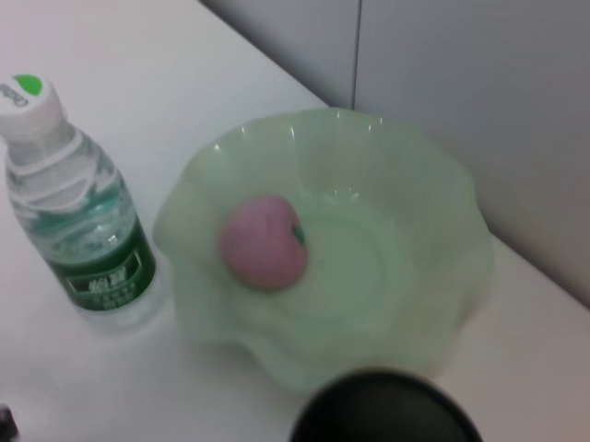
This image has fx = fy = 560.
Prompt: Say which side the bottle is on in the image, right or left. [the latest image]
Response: left

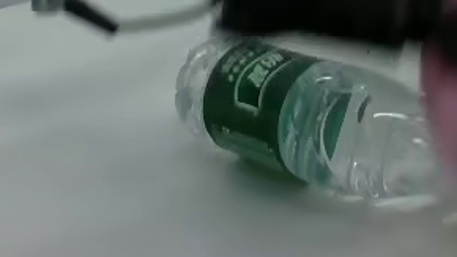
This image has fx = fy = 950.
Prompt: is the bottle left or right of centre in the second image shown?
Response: right

